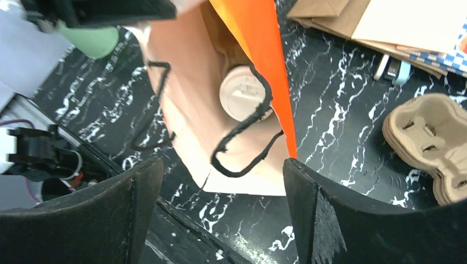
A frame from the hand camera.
Were the wrist camera rolled upside down about its lens axis, would the brown cup carrier located at (425,124) show up to the left or right of the white lid located at (242,92)?
[a] left
[b] right
Answer:
[a]
Scanning sideways across the image, starting from which edge, right or left, would the brown cup carrier located at (425,124) turn up later?
[a] left
[b] right
Answer:
[a]
